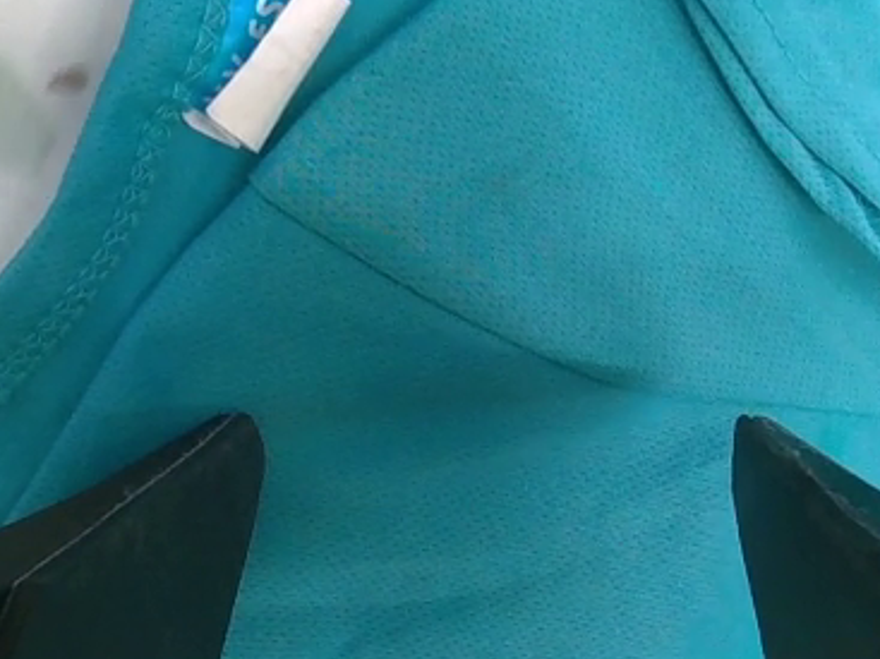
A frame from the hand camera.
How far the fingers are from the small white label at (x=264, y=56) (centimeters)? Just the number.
6.6
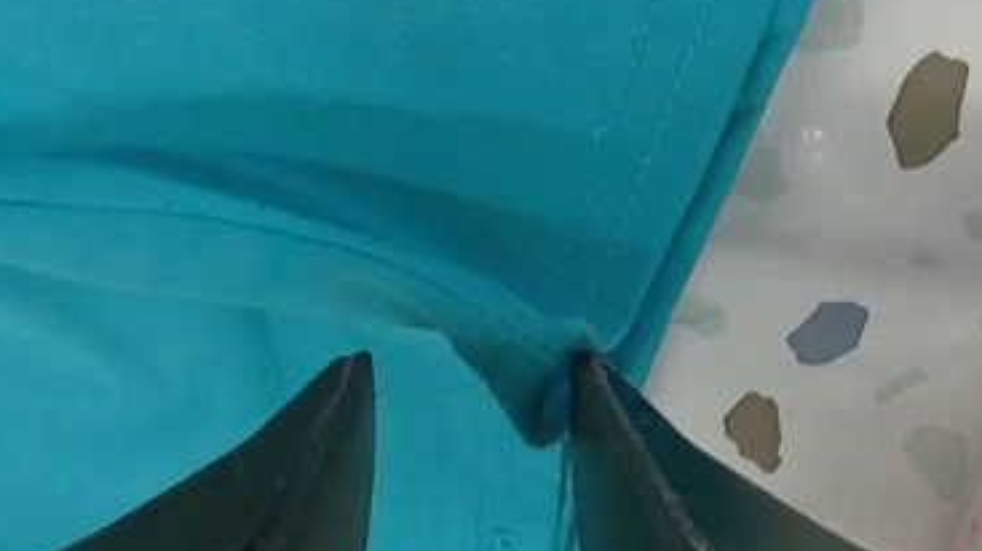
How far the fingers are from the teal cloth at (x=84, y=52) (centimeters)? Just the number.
9.6
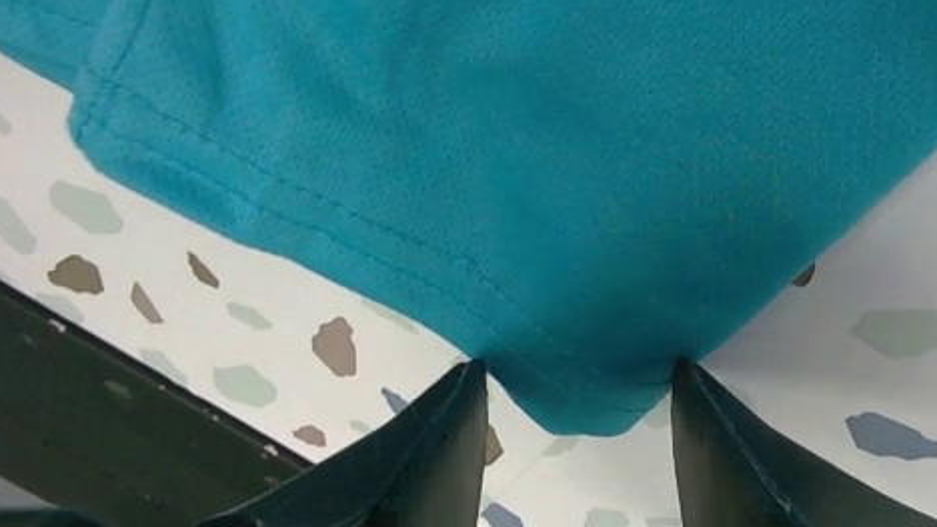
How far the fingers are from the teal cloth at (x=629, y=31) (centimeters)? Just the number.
6.6
